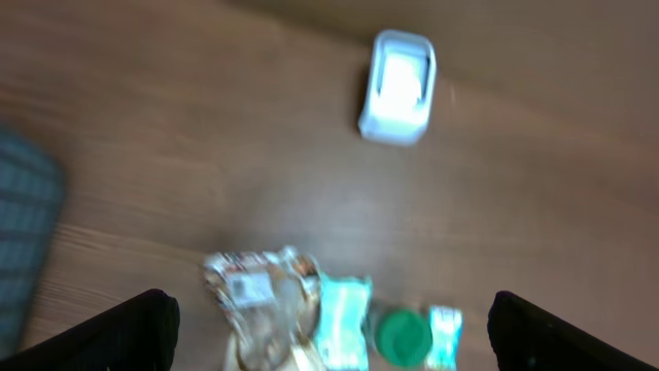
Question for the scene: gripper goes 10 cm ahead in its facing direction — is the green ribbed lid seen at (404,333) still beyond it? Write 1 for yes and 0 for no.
1
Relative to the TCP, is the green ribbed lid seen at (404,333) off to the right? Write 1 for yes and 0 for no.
1
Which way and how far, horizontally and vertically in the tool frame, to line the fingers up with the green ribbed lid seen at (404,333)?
right 8.6 cm and down 25.0 cm
